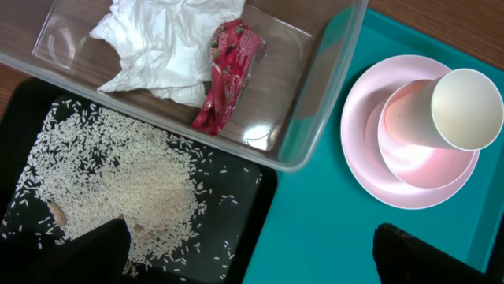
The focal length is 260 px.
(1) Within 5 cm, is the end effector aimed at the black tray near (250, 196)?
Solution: no
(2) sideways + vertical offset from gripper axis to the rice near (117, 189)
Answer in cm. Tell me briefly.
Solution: Go 15.0 cm left and 9.9 cm down.
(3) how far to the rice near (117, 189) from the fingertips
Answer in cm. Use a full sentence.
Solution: Measured at the fingertips, my distance to the rice near (117, 189) is 24.1 cm.
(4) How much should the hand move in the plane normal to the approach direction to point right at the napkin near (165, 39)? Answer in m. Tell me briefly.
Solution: You'd move 0.089 m left and 0.052 m up.
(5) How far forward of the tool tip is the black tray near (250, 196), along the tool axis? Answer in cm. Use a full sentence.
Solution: The gripper's remaining advance to be level with the black tray near (250, 196) is 17.4 cm.
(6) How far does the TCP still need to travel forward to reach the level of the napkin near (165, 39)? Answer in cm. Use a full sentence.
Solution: The gripper's remaining advance to be level with the napkin near (165, 39) is 20.9 cm.
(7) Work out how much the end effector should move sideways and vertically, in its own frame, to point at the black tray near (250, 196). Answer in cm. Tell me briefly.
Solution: Move 0.2 cm left and 11.9 cm down.
